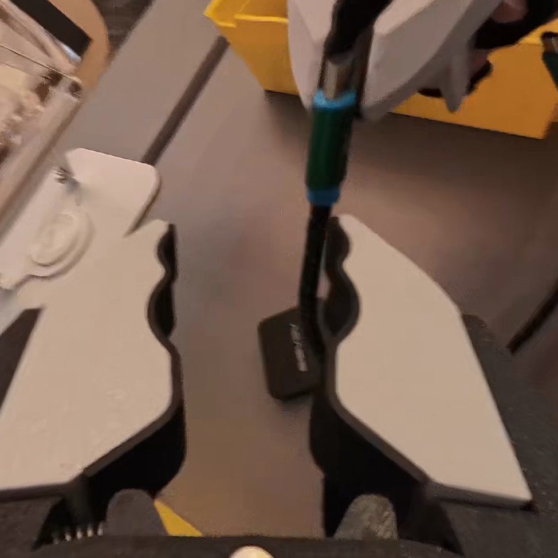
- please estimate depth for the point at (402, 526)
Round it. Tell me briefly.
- 7 centimetres from the camera.
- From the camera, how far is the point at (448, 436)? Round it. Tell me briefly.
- Depth: 7 centimetres.
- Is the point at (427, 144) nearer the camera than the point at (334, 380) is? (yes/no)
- No.
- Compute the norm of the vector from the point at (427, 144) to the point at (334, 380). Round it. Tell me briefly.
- approx 35 centimetres
